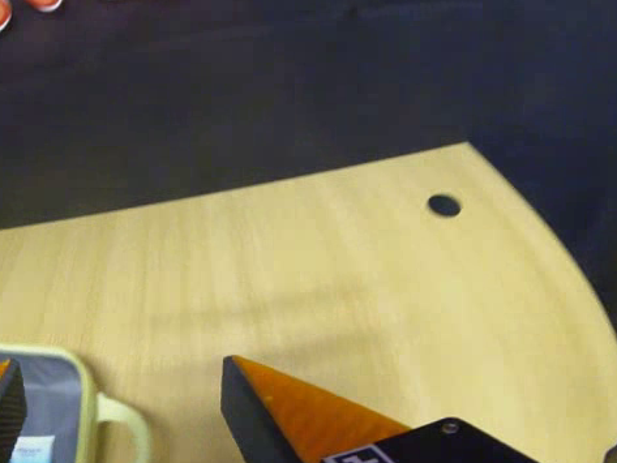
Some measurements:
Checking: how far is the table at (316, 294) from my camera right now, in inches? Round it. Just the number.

20

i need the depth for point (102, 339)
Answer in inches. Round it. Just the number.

17

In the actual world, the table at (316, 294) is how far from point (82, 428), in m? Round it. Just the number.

0.30

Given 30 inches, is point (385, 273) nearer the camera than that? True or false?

true

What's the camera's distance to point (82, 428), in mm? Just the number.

323

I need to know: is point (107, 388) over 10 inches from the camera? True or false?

true

